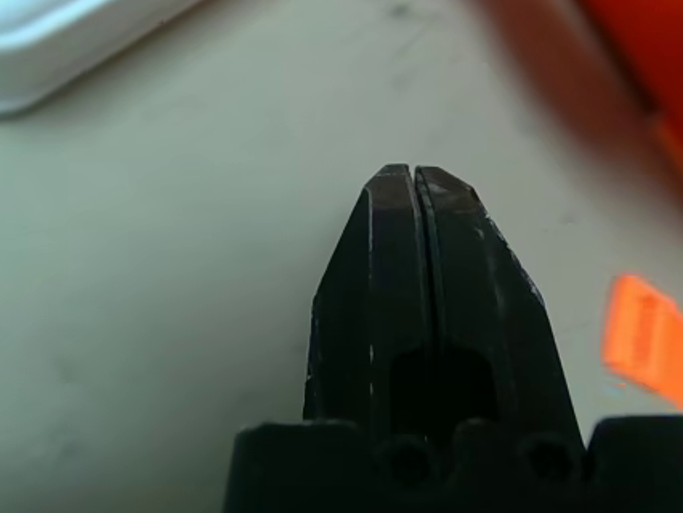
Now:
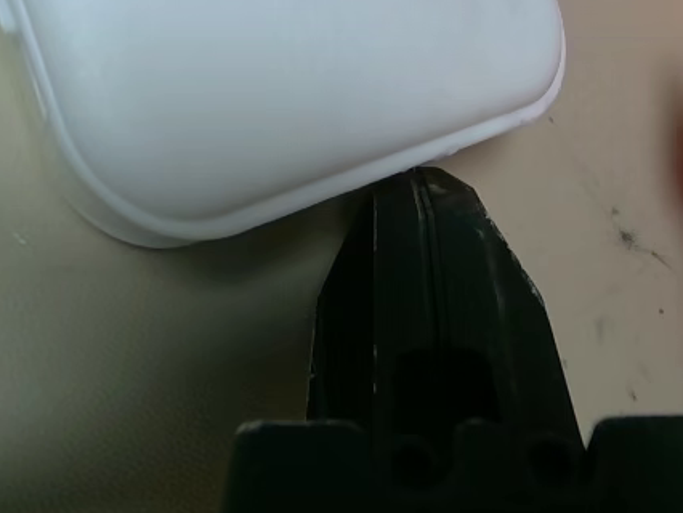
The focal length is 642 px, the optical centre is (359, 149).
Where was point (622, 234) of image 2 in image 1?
[395, 9]
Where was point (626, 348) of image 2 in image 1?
[430, 95]
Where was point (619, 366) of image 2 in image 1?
[429, 110]
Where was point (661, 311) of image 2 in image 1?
[455, 60]
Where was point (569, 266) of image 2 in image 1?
[351, 44]
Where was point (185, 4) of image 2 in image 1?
out of view
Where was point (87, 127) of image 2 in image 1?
out of view
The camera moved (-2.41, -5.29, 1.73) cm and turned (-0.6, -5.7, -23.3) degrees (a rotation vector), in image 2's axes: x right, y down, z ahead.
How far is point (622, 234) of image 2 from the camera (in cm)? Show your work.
Same point in image 1: (395, 9)
Lens distortion: small
Corrected for the turn = (395, 9) rotated by (0.6, 5.7, 23.3) degrees = (513, 39)
Disparity in y = 39 - 234 = -195 px
Pixels from centre = 39 - 149 = -110 px
Depth = (focal length * move down - pixels from centre * move ahead) / disparity = (642 * (-5.29) - (-110) * 1.73) / (-195) = (-3396.18 - (-190.3)) / (-195) = -3205.88 / (-195) = 16.4 cm
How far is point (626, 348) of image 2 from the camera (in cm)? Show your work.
Same point in image 1: (430, 95)
Lens distortion: small
Corrected for the turn = (430, 95) rotated by (0.6, 5.7, 23.3) degrees = (511, 133)
Disparity in y = 133 - 348 = -215 px
Pixels from centre = 133 - 149 = -16 px
Depth = (focal length * move down - pixels from centre * move ahead) / disparity = (642 * (-5.29) - (-16) * 1.73) / (-215) = (-3396.18 - (-27.68)) / (-215) = -3368.5 / (-215) = 15.7 cm
